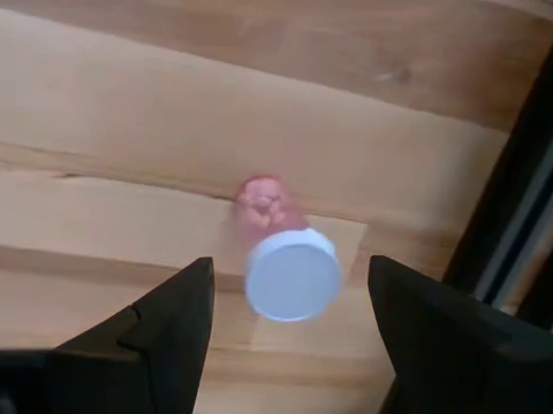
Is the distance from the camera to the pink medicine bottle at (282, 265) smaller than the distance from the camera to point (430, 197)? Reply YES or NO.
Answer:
YES.
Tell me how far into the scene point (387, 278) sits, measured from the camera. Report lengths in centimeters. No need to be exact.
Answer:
9 centimeters.
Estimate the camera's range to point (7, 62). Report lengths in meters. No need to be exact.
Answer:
0.12 meters.
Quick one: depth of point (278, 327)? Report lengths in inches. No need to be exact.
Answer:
8 inches.
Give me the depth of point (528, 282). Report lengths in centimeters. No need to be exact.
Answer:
20 centimeters.
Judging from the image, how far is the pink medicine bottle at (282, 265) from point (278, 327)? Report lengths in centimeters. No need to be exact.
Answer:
10 centimeters.
